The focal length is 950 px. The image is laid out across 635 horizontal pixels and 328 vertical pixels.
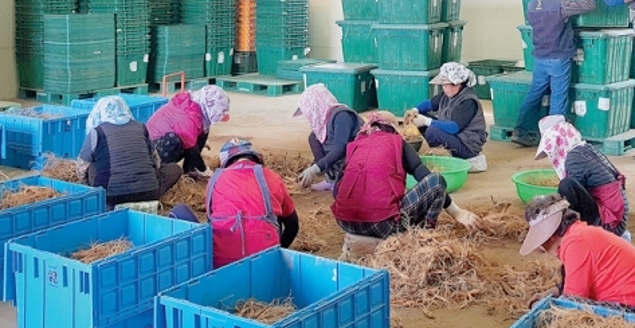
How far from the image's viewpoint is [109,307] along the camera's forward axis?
4251 millimetres

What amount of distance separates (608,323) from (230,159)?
7.42 feet

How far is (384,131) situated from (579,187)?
1.20 m

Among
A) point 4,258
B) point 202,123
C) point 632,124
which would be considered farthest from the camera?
point 632,124

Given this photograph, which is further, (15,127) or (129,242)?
(15,127)

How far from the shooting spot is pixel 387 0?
11015mm

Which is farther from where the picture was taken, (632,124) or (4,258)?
(632,124)

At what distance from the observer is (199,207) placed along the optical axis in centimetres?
720

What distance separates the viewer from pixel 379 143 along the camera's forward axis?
18.5ft

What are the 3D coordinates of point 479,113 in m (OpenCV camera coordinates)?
(1.42, -0.44, 8.25)

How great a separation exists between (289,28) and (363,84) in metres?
3.05

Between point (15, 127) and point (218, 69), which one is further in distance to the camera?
point (218, 69)

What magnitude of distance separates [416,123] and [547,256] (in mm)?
2627

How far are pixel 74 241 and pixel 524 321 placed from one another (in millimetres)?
2301

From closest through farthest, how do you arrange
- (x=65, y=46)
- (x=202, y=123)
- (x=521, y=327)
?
1. (x=521, y=327)
2. (x=202, y=123)
3. (x=65, y=46)

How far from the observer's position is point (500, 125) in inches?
395

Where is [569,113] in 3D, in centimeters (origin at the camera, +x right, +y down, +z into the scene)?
(251, -50, 936)

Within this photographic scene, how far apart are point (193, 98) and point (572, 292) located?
13.5 ft

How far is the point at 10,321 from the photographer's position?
496cm

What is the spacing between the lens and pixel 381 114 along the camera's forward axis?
5870 millimetres

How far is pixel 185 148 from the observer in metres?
7.58

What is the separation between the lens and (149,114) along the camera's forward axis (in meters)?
9.33

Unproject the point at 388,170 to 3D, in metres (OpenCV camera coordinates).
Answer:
(0.42, 0.04, 5.63)
